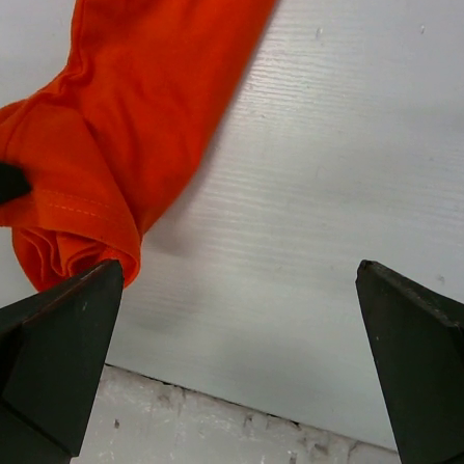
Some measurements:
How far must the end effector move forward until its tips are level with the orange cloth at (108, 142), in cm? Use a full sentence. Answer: In the pointing direction, the distance still to close between the jaws and the orange cloth is 9.9 cm.
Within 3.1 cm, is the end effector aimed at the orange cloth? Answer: Nope
